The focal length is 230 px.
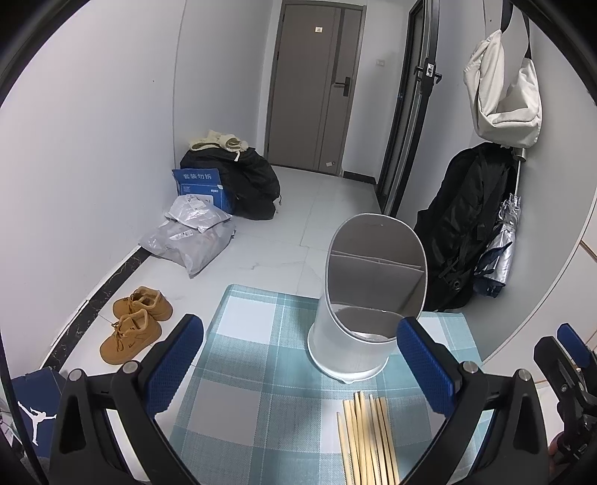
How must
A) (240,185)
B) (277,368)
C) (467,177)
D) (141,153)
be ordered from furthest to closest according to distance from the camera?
1. (240,185)
2. (141,153)
3. (467,177)
4. (277,368)

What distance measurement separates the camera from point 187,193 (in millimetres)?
1143

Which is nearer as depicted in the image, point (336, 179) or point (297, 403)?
point (297, 403)

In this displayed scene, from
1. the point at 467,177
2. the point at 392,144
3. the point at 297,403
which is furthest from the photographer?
the point at 392,144

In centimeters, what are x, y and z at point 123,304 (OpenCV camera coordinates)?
(-64.8, 18.6, 66.0)

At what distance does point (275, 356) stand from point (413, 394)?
0.643ft

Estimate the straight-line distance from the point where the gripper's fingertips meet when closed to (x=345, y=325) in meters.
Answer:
0.097

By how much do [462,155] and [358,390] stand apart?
566mm

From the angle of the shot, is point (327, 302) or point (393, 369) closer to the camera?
point (327, 302)

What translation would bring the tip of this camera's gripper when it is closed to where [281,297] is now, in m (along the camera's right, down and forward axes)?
(-0.026, 0.034, 0.232)

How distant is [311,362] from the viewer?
27.6cm

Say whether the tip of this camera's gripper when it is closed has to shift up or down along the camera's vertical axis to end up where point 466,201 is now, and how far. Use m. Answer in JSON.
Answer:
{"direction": "up", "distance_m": 0.141}

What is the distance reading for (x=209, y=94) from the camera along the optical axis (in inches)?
44.34

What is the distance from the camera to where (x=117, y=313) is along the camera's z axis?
0.655 metres

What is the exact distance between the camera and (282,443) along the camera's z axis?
0.184m

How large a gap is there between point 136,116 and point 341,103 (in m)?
1.908

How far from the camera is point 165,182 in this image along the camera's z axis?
102.6 centimetres

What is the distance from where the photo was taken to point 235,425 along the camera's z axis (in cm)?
19.3

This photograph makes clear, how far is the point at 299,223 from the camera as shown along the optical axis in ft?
4.663

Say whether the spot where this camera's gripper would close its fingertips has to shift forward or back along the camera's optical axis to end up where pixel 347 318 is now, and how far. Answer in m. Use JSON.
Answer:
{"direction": "forward", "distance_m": 0.081}

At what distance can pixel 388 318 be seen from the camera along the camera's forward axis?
0.691 ft

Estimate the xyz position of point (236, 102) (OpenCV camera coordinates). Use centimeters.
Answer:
(-50.3, -122.6, 152.0)

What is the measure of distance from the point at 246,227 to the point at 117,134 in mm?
879

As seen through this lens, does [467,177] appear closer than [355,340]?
No

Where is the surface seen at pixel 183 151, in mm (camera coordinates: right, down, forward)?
(-653, -586, 1097)

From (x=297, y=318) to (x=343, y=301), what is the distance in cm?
10.9

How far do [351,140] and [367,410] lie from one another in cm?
238.1
